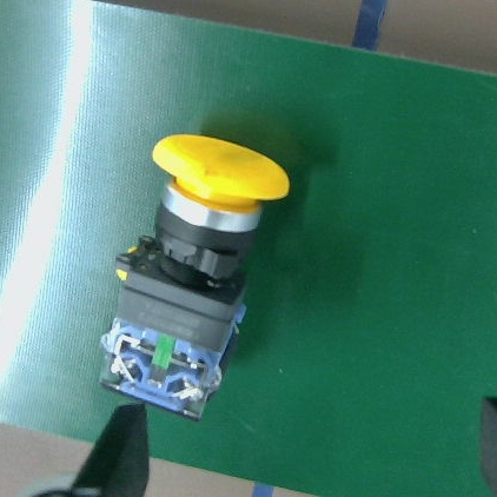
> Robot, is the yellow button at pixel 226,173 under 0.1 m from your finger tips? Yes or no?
Yes.
